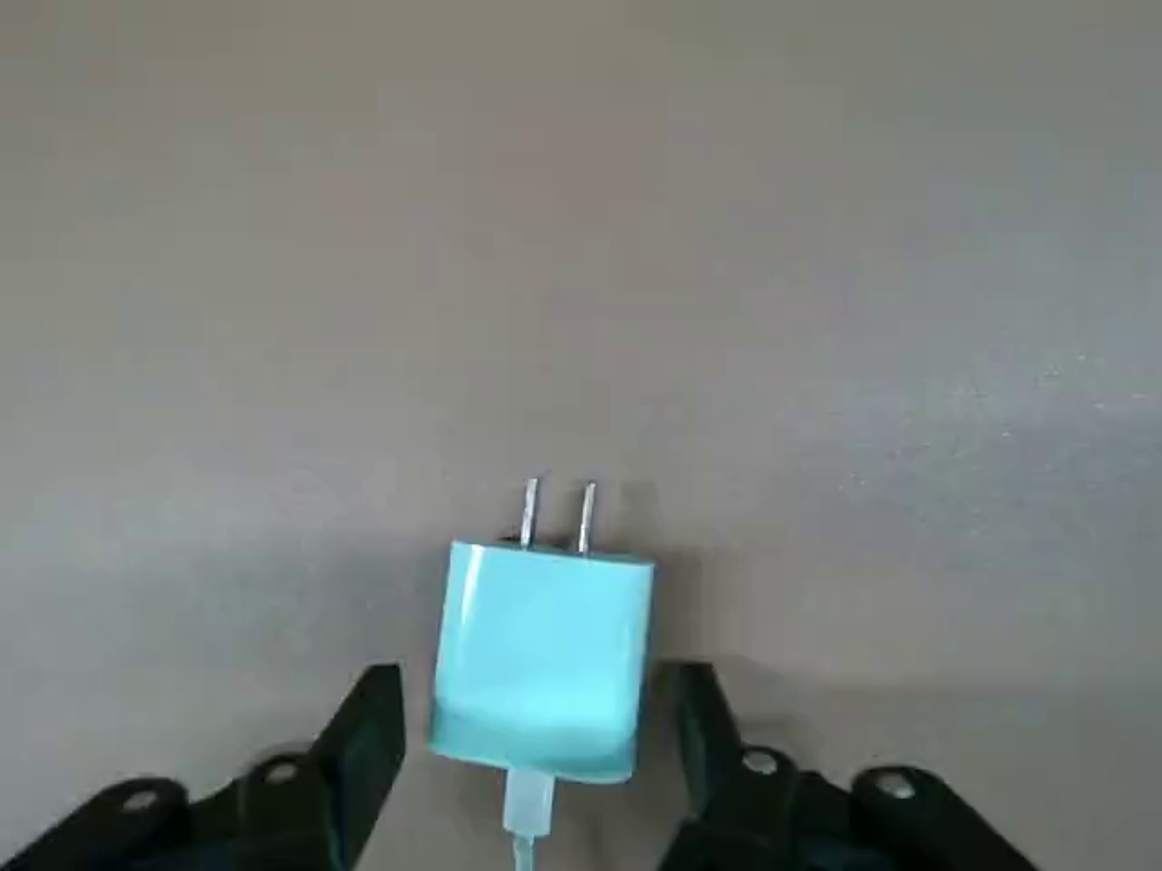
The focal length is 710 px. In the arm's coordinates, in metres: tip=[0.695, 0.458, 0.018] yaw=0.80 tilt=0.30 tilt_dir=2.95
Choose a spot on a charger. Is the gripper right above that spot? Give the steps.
Charger: at (541, 665)
Going straight down, the gripper lands at: (544, 684)
Error right in the picture ≈ 0.004 m
Error up in the picture ≈ 0.008 m
Picture right, in the arm's axes = (cos(yaw), sin(yaw)) = (cos(0.80), sin(0.80)) = (0.697, 0.717)
Picture up, in the arm's axes = (-sin(yaw), cos(yaw)) = (-0.717, 0.697)
Move = error right × picture right + error up × picture up = 0.004 × (0.697, 0.717) + 0.008 × (-0.717, 0.697) = (-0.003, 0.008) m
Target = tip + move = (0.695, 0.458) + (-0.003, 0.008) = (0.692, 0.466) m
Length of the move = √((-0.003)² + 0.008²) = 0.009 m
Lined up (within 0.02 m)? 0.009 < 0.02, so yes
